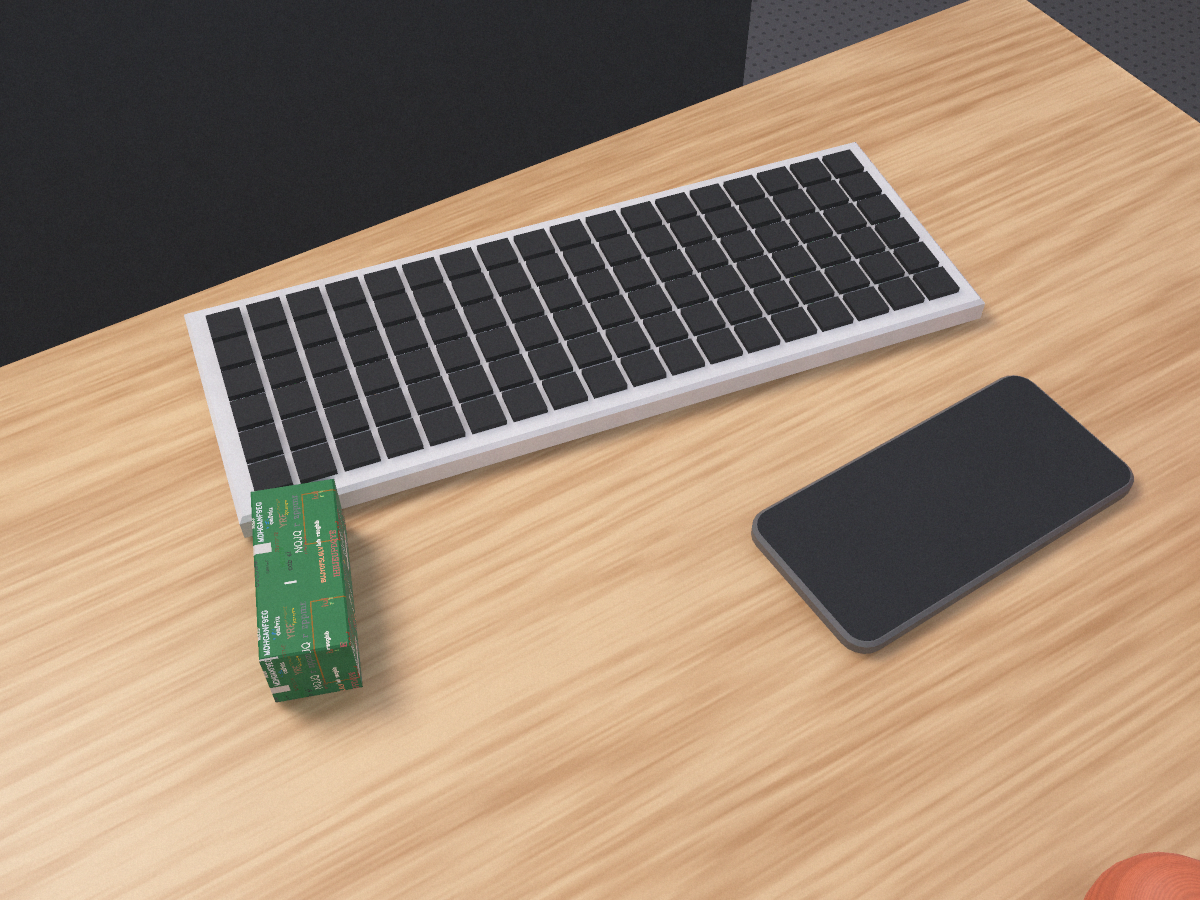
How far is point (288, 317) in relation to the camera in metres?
0.615

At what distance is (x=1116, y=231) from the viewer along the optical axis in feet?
2.212

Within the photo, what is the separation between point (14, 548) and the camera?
0.550 meters

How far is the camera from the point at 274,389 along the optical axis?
587 mm

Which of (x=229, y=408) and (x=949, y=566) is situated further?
(x=229, y=408)

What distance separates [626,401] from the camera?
58.3 centimetres

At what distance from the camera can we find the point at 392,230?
26.50 inches

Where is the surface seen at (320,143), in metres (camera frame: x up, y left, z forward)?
(0.224, 0.204, 0.955)

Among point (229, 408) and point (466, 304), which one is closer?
point (229, 408)

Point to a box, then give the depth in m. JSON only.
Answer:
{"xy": [304, 591], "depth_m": 0.497}

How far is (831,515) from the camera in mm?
551

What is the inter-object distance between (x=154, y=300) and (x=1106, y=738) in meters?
0.742

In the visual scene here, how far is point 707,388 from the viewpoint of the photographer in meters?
0.593

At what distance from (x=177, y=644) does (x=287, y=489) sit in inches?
2.95

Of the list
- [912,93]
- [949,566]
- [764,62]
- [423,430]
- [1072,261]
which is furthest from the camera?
[764,62]

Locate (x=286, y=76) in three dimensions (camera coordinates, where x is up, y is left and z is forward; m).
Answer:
(0.257, 0.216, 0.901)

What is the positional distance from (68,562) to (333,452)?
0.386 feet

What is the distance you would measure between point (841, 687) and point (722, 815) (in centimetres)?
7.2
